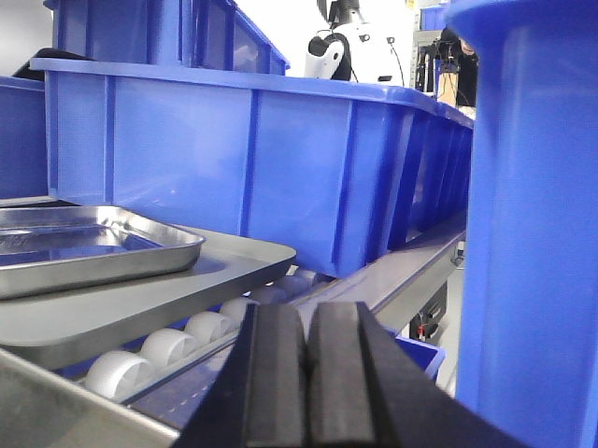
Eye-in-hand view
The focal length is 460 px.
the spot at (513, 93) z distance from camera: 11 cm
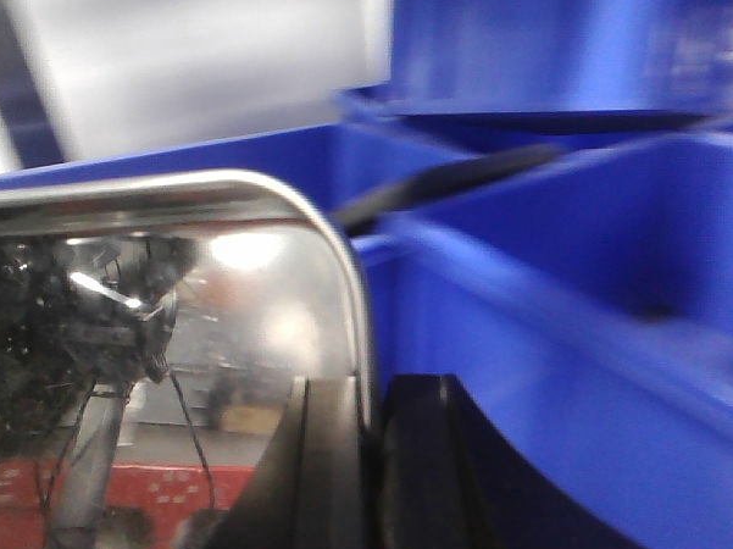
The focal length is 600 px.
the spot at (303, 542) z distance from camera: 8 cm
